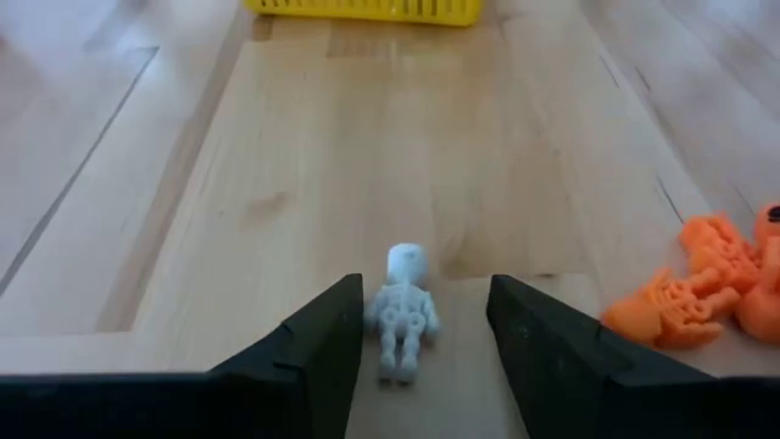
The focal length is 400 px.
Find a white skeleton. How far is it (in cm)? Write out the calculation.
Position in the image: (402, 312)
Edges: (388, 251), (414, 381)
Apparent span = √((414 - 388)² + (381 - 251)²) = 133 px
True span ≈ 3.5 cm
Distance = focal length · true span / apparent span = 400 · 3.5 / 133 = 10.5 cm
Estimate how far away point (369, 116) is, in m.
0.161
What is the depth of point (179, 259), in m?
0.122
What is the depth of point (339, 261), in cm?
12.0
